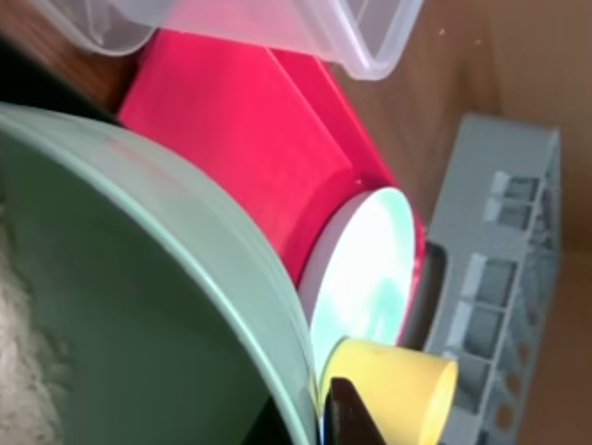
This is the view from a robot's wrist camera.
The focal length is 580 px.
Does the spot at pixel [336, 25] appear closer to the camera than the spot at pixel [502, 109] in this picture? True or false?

True

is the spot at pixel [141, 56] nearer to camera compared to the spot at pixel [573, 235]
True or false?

True

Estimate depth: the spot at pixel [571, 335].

The distance from the camera to the spot at pixel [571, 335] is 39.9 inches.

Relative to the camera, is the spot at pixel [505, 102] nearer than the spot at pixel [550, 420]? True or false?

True

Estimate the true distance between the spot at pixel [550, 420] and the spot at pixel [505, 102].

Straight-line distance, the spot at pixel [550, 420] to the spot at pixel [505, 102]: 22.3 inches.

